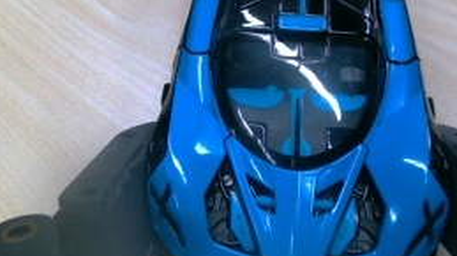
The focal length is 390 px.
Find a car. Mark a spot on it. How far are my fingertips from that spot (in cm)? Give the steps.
Where the fingertips would meet: at (285, 148), depth ≈ 11.2 cm
Car: at (299, 200), depth ≈ 7.2 cm
Ahead = object depth - fingertip depth = 7.2 - 11.2 = -4.0 cm
Right of the fingertips ≈ -0.1 cm
Down from the fingertips ≈ 0.7 cm
Distance = √(ahead² + right² + down²) = √((-4.0)² + (-0.1)² + 0.7²) = 4.1 cm
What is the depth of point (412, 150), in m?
0.075
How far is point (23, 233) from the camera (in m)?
0.060
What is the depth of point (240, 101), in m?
0.081
